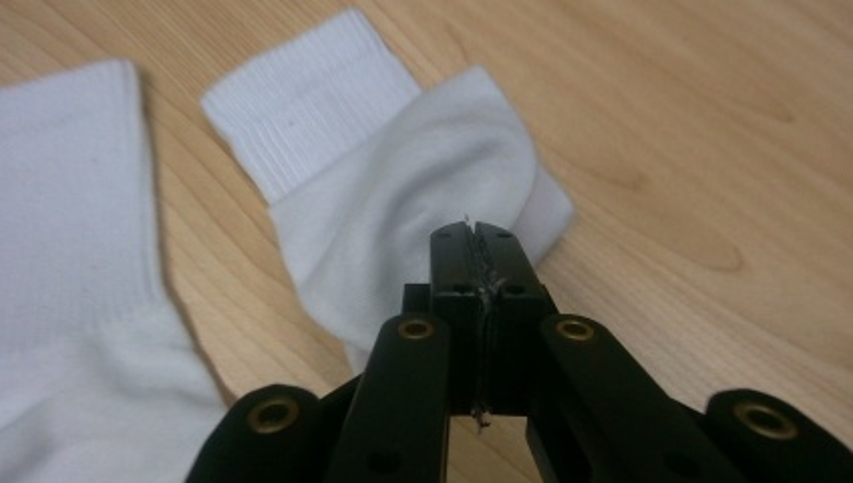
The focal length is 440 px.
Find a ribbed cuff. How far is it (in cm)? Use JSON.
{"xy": [300, 105], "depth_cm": 15.6}
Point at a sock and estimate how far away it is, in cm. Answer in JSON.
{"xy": [111, 405], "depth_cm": 12.8}
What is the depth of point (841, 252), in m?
0.149
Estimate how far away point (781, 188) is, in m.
0.156
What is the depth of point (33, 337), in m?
0.134
